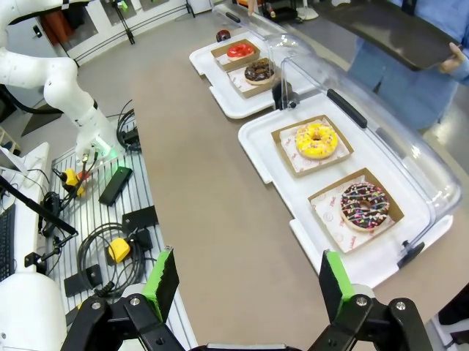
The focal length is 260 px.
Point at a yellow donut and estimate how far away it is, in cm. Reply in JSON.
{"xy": [316, 139], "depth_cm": 56.1}
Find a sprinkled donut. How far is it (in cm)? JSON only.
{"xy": [363, 202], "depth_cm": 43.6}
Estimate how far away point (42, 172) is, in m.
0.90
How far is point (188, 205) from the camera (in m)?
0.57
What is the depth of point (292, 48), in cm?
54.1
